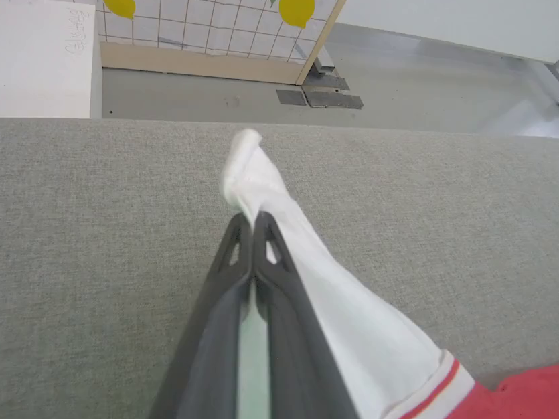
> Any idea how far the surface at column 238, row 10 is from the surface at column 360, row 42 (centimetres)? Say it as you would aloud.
Fifty-nine centimetres.
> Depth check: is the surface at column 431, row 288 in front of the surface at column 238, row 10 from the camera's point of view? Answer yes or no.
Yes.
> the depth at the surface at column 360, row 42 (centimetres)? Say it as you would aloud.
One hundred seven centimetres.
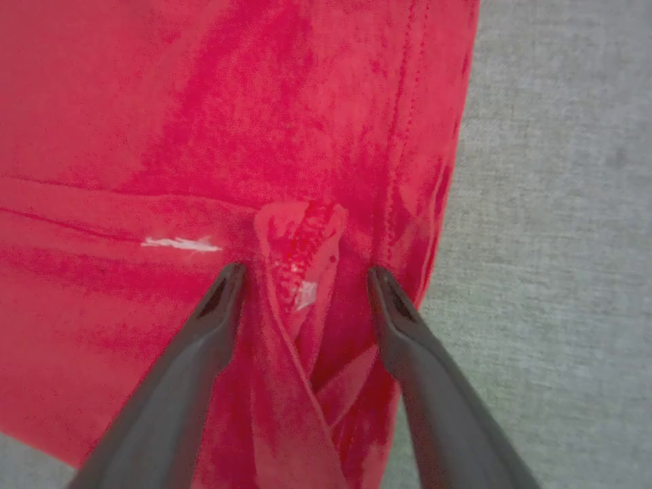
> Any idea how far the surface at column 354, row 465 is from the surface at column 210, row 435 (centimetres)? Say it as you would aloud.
Five centimetres.
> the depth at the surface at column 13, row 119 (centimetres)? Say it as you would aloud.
Twelve centimetres.
